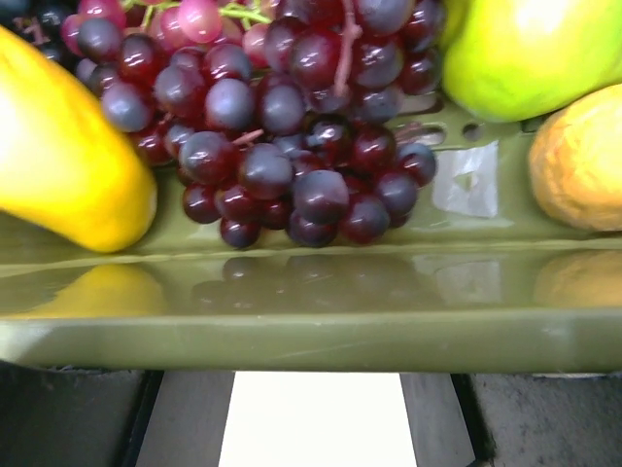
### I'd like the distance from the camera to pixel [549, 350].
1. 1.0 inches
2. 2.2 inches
2. 2.2 inches

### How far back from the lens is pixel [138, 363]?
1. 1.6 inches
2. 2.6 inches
2. 2.6 inches

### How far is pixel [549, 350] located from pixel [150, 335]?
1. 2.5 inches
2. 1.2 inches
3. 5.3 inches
1. 2.5 inches

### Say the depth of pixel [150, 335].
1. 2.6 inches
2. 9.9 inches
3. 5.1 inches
1. 2.6 inches

